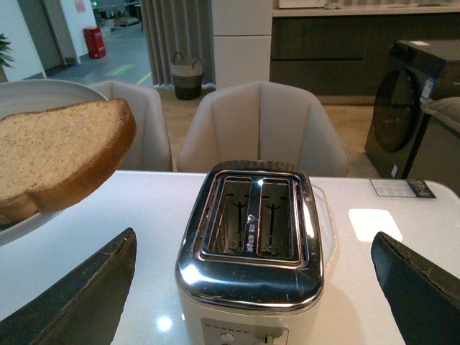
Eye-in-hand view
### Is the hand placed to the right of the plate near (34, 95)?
yes

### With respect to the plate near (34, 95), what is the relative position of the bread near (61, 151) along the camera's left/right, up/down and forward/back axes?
right by 8.5 centimeters; down by 6.7 centimeters; back by 9.3 centimeters

